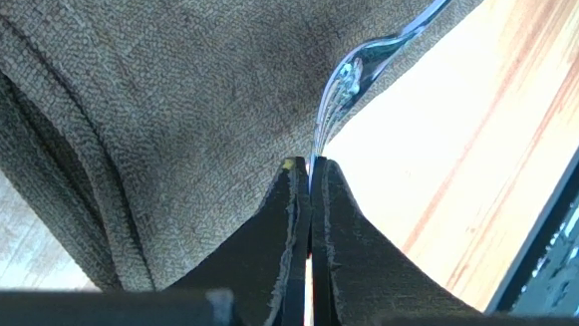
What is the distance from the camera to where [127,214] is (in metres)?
0.15

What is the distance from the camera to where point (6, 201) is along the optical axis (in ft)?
0.50

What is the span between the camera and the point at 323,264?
0.09 m

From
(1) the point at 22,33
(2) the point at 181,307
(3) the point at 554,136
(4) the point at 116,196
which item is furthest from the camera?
(3) the point at 554,136

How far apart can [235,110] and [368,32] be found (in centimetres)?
4.8

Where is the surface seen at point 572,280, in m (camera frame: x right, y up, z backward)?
(0.204, -0.084, -0.467)

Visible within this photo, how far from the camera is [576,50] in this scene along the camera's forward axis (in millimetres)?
328

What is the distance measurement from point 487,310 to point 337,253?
330mm

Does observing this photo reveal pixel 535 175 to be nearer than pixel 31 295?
No

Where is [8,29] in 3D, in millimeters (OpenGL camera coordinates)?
(-51, 25, -118)

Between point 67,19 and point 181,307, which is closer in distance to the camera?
point 181,307

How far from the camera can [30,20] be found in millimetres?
118

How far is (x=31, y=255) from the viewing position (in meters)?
0.16

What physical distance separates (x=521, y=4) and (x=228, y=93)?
17.0 cm

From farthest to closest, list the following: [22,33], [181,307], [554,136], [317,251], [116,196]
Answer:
1. [554,136]
2. [116,196]
3. [22,33]
4. [317,251]
5. [181,307]

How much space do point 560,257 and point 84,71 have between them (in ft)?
1.28

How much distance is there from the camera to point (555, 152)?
36.5cm

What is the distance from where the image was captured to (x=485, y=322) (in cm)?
3.3

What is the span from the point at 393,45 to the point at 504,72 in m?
0.13

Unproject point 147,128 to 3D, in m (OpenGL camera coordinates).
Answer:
(-0.031, 0.008, -0.143)

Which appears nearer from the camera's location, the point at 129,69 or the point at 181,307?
the point at 181,307

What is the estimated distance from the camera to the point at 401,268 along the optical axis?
0.285ft

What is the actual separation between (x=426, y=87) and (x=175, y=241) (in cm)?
12.7
